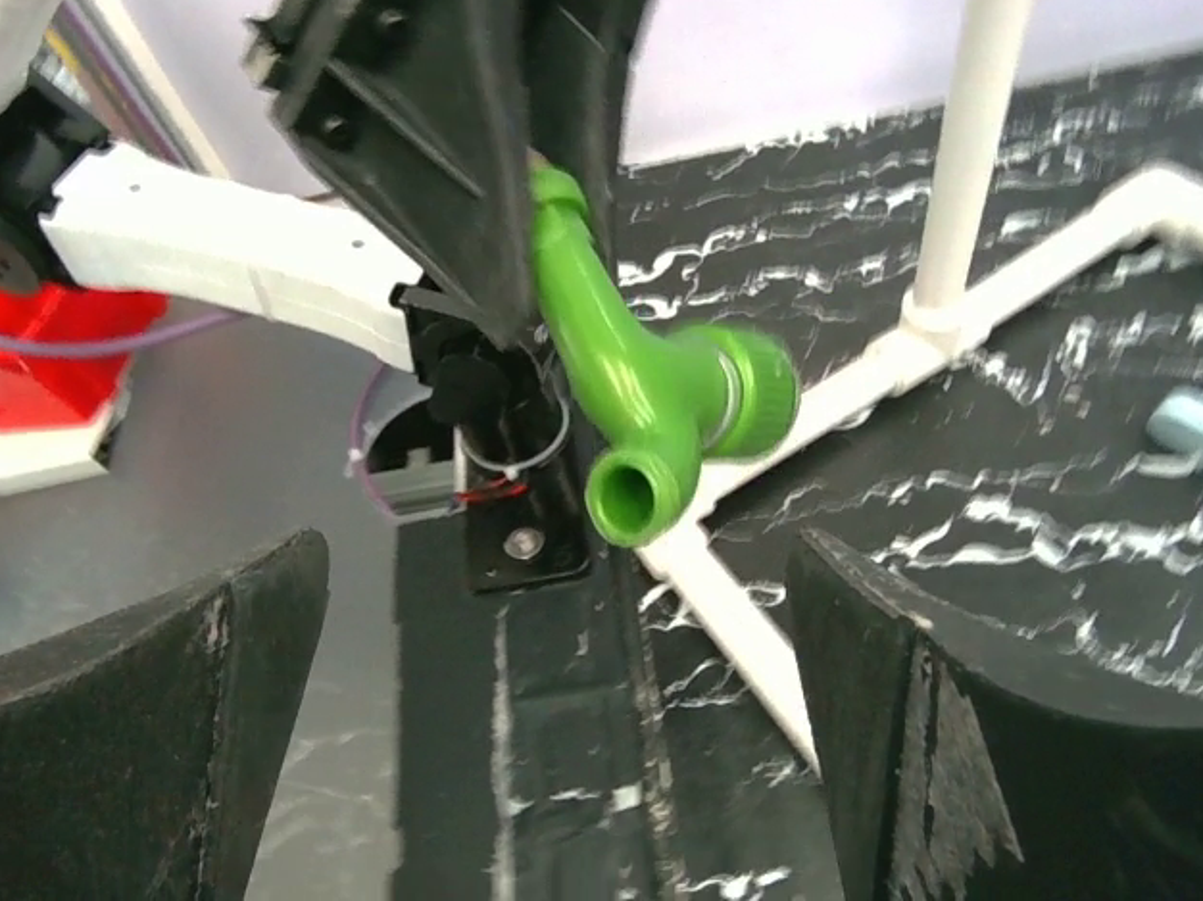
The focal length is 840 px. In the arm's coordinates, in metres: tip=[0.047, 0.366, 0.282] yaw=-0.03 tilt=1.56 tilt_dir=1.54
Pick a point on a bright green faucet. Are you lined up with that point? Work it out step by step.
Bright green faucet: pixel (688, 396)
Where the gripper would land if lowered vertically: (709, 874)
Gap right in the picture ≈ 0.025 m (measured parallel to the ground, though from here the point appears left of the landing spot)
Gap up in the picture ≈ 0.051 m
Picture right, in the arm's axes = (cos(yaw), sin(yaw)) = (cos(-0.03), sin(-0.03)) = (1.000, -0.030)
Picture up, in the arm's axes = (-sin(yaw), cos(yaw)) = (0.030, 1.000)
Move = gap right * picture right + gap up * picture up = 0.025 * (1.000, -0.030) + 0.051 * (0.030, 1.000) = (0.027, 0.050) m
Target = tip + move = (0.047, 0.366) + (0.027, 0.050) = (0.074, 0.416) m
Length of the move = sqrt(0.027^2 + 0.050^2) = 0.057 m
Lined up (within 0.02 m)? 0.057 >= 0.02, so no
